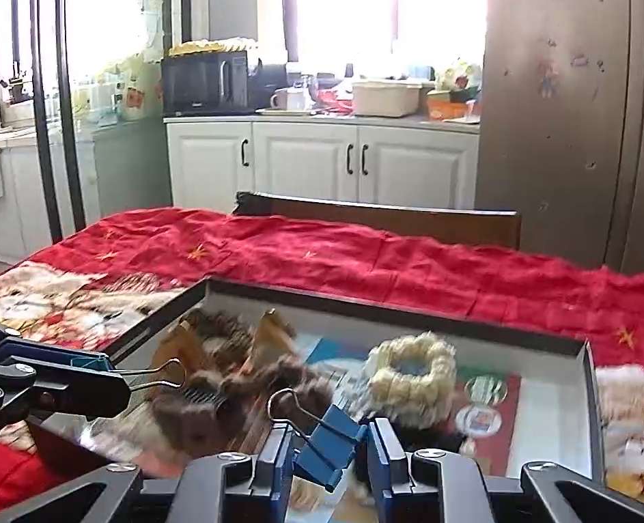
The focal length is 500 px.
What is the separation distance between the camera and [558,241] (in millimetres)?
1308

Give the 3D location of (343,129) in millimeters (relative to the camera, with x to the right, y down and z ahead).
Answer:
(79, -489, 1839)

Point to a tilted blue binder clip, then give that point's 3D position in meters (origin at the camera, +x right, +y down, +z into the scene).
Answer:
(329, 443), at (0.002, 0.048, 0.130)

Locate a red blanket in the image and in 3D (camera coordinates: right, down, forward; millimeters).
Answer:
[472, 283], at (156, 21, 513)

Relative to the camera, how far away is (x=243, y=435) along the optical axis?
0.974 feet

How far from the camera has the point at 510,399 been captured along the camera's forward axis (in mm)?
320

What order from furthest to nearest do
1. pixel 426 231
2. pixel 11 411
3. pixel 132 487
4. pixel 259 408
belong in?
pixel 426 231 > pixel 259 408 > pixel 11 411 > pixel 132 487

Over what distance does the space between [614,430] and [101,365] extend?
0.311 meters

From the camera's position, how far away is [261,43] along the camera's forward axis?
2.181 metres

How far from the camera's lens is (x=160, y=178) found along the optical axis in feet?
7.663

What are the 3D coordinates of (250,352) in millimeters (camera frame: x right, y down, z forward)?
(-53, 66, 366)

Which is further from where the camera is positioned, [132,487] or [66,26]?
[66,26]

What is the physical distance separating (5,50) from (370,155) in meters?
3.094

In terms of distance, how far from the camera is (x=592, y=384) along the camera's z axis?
0.280 m

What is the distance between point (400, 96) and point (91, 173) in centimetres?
133.9

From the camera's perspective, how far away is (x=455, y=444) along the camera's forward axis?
0.279 metres

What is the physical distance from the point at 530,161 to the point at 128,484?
137.4cm

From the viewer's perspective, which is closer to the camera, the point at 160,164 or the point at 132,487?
the point at 132,487

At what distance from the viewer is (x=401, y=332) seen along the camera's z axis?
379mm

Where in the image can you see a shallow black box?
(587, 399)
